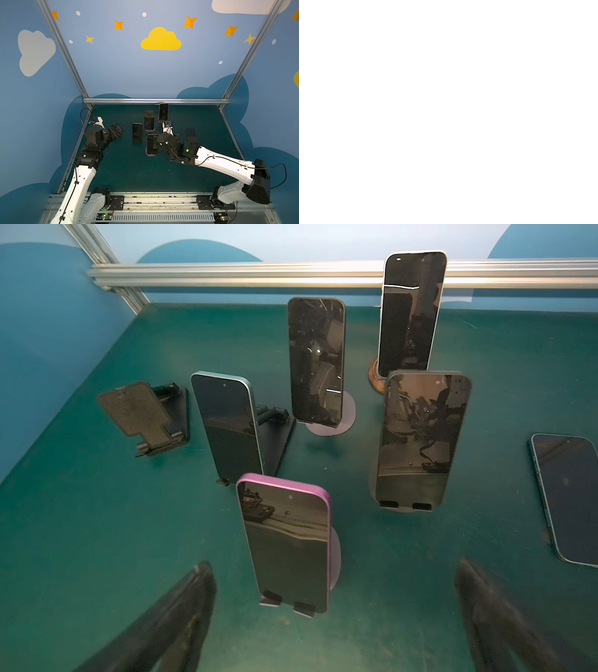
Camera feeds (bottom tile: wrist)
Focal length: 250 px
> If the end effector travels 0.43 metres straight along where it's pointed, does it stop short of the empty black stand @ [140, 418]? Return a boolean.
false
> Compute the distance along the gripper's forward axis from the finger tips to the pink-cased phone @ [288, 546]. Roughly is fine.
0.08 metres
> Looking at the image, does the pink-cased phone @ [288, 546] sit to the right of the end effector? Return a boolean.
false
> Sideways move to line up with the empty black stand @ [140, 418], please. Roughly is fine.
left by 0.27 metres
